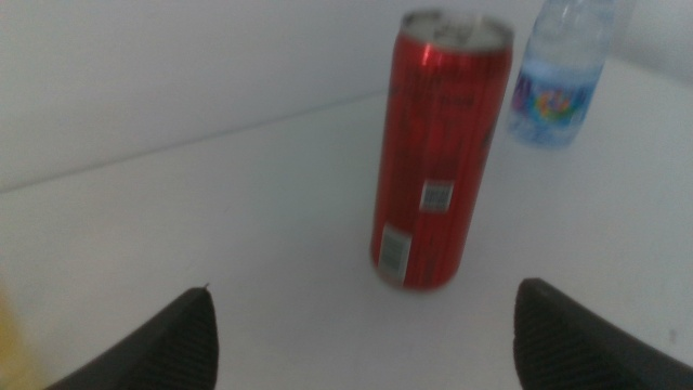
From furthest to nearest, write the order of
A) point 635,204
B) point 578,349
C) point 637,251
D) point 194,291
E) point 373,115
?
point 373,115 > point 635,204 > point 637,251 > point 194,291 > point 578,349

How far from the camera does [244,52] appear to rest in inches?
16.81

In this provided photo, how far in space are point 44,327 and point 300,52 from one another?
305 millimetres

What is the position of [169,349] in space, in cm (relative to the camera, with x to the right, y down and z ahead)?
(-3.4, 2.9, 9.3)

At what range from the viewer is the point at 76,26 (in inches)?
13.61

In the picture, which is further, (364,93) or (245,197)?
(364,93)

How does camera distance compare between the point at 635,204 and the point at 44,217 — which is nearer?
the point at 44,217

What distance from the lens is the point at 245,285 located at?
297 millimetres

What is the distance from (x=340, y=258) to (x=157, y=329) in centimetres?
22.9

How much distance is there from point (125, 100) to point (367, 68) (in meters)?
0.24

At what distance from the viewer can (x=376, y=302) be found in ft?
0.96

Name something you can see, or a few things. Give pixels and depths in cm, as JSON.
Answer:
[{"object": "can", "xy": [440, 152], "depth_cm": 24.0}]

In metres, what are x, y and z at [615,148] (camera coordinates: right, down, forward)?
(0.237, -0.044, 0.443)

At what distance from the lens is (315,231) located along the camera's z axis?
1.111 feet

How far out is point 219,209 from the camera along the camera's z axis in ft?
1.16

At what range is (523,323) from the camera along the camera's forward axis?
111mm

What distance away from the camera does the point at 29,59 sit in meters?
0.34

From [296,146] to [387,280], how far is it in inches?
6.59
